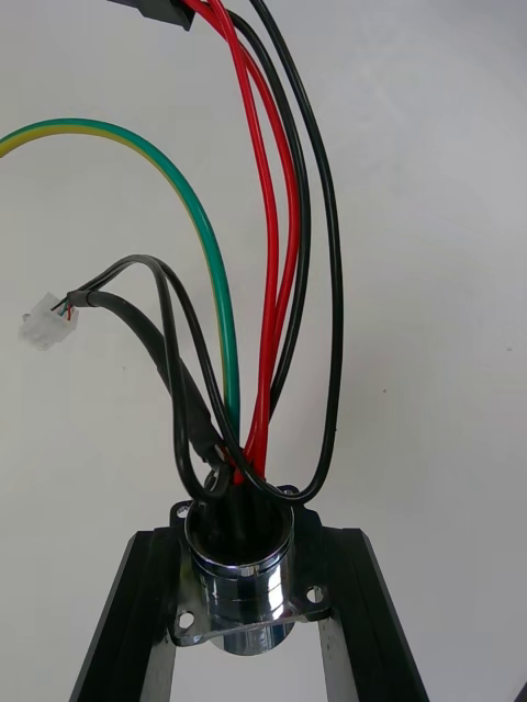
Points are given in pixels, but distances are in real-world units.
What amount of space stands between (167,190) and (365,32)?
0.20m

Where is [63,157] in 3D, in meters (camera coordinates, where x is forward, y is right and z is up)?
(0.283, -0.130, 0.128)

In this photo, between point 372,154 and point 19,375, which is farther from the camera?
point 372,154

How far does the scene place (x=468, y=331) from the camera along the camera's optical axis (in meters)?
0.32

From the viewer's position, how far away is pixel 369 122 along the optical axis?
32.2 centimetres

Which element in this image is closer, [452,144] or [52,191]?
[52,191]

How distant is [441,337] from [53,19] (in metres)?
0.35

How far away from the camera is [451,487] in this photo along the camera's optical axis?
30.6cm

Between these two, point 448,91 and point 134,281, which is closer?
point 134,281

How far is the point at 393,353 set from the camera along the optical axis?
308 mm

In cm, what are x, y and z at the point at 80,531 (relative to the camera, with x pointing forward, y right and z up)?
(26.4, -11.1, -11.3)

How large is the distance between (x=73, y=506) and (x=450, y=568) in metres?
0.26

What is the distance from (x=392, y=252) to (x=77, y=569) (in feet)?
0.98

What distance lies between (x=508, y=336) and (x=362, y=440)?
14.1 centimetres

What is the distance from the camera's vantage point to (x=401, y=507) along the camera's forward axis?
29.9 cm

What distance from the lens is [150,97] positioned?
29.7 cm

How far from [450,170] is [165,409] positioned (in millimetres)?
278

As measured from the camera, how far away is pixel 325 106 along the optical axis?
1.040 feet

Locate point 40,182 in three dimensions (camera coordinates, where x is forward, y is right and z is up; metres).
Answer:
(0.279, -0.144, 0.110)

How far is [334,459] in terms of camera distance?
0.29 meters

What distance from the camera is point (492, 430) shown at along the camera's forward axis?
315 millimetres
